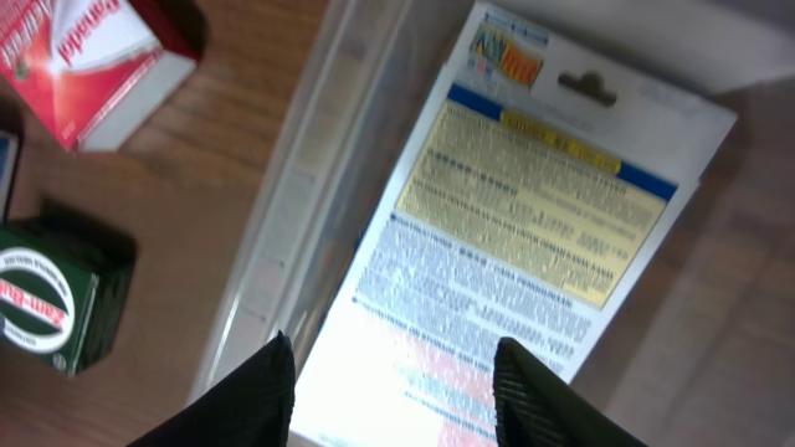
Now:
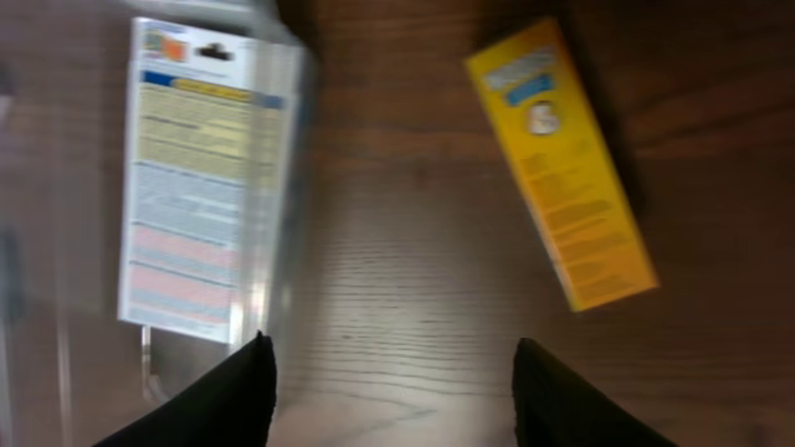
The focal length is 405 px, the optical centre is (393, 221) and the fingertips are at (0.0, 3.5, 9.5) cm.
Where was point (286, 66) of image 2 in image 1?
[700, 135]
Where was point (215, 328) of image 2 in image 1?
out of view
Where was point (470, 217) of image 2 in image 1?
out of view
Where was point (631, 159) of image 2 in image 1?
out of view
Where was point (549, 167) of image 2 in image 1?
out of view
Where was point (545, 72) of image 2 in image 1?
out of view
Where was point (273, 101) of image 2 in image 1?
[657, 183]
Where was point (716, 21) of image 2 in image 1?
out of view
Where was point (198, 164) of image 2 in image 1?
[495, 244]
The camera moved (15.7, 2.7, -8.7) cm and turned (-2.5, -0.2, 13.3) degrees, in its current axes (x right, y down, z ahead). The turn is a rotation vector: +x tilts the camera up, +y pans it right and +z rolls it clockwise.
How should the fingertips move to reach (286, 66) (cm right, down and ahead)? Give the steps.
Same point in image 1: (700, 135)
Lens distortion: small
Without the rotation = (700, 135) rotated by (2.5, 0.2, -13.3) degrees = (676, 46)
Shift in x = 676 - 286 = 390 px
Pixels from centre = 676 - 393 = 283 px
Depth = (focal length * move right - pixels from centre * move ahead) / shift = (405 * 15.7 - 283 * (-8.7)) / 390 = (6358.5 - (-2462.1)) / 390 = 8820.6 / 390 = 22.6 cm
Right of the camera = (x - centre x) * depth / focal length = (286 - 393) * 22.6 / 405 = -6.0 cm
Down from the camera = (y - centre y) * depth / focal length = (66 - 221) * 22.6 / 405 = -8.6 cm
Offset = (right, down, depth) - fingertips = (-6.0, -8.6, 22.6) - (0.0, 3.5, 9.5) = (-6.0, -12.1, 13.1) cm
If I closed now, would that point be between the fingertips? no
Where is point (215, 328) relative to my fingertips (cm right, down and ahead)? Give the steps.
Same point in image 1: out of view, so can't triangulate
Depth by eye: about 26.7 cm
Right of the camera: about -11.9 cm
Down from the camera: about 7.1 cm
Offset = (right, down, depth) - fingertips = (-11.9, 7.1, 26.7) - (0.0, 3.5, 9.5) = (-11.9, 3.6, 17.2) cm
If I closed now, would that point be between the fingertips? no
